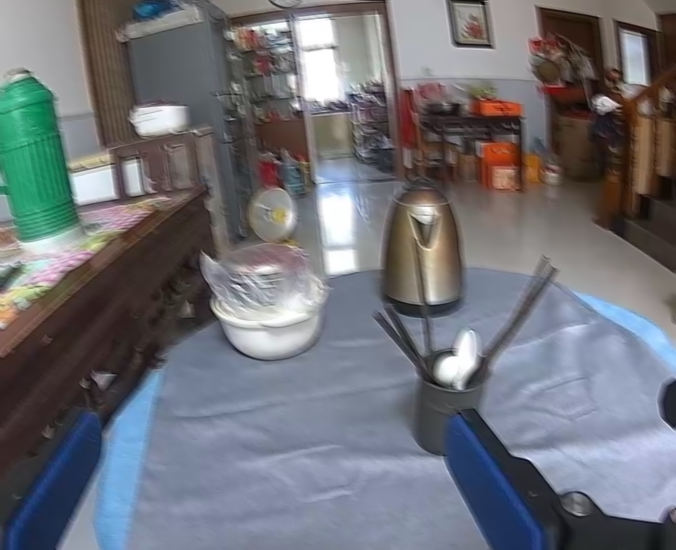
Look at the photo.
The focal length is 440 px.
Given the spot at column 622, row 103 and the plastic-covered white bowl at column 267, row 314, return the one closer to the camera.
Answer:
That would be the plastic-covered white bowl at column 267, row 314.
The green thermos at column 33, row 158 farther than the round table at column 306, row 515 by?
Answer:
About 181 millimeters.
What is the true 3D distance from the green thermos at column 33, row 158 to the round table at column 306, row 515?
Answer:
Somewhere around 677 millimeters.
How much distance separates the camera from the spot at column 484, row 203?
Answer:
Roughly 3735 millimeters from the viewpoint.
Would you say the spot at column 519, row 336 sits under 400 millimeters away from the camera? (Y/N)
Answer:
N
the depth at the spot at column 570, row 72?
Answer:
Estimated at 4372 millimeters.
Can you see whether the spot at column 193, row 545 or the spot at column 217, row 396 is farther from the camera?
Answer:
I'd go with the spot at column 217, row 396.
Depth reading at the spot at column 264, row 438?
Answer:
511 millimeters.
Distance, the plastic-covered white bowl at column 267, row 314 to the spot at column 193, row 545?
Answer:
Around 347 millimeters.
